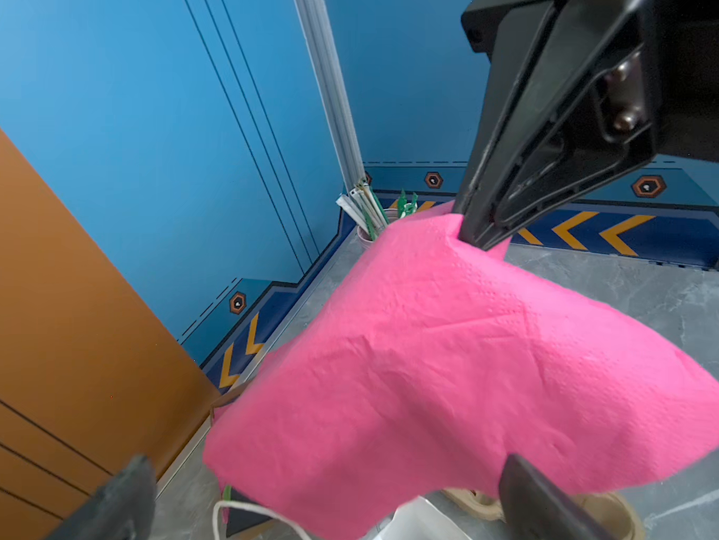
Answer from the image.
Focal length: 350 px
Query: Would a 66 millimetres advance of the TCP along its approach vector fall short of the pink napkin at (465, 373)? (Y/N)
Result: N
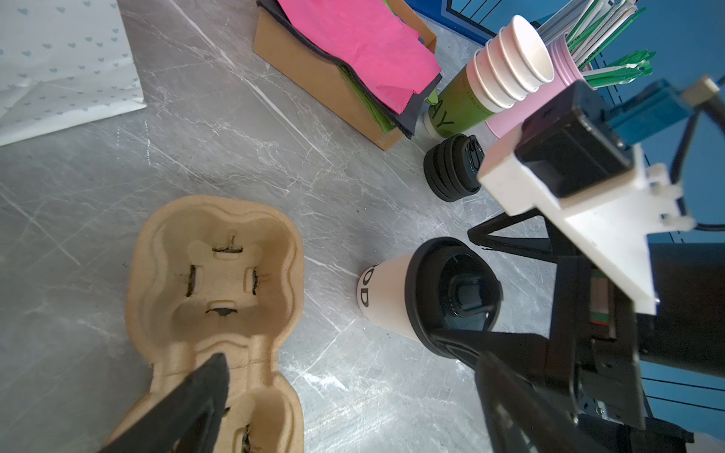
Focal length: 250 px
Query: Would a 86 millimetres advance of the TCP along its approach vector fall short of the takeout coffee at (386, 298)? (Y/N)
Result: Y
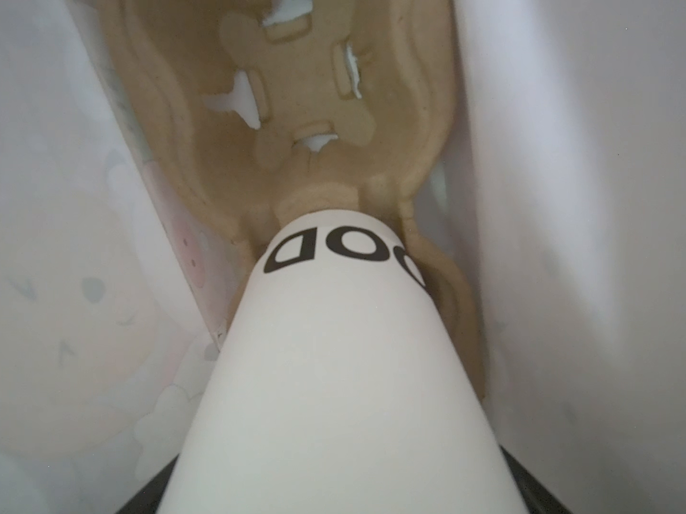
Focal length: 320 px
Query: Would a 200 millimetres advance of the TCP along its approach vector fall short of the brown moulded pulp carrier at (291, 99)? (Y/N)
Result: N
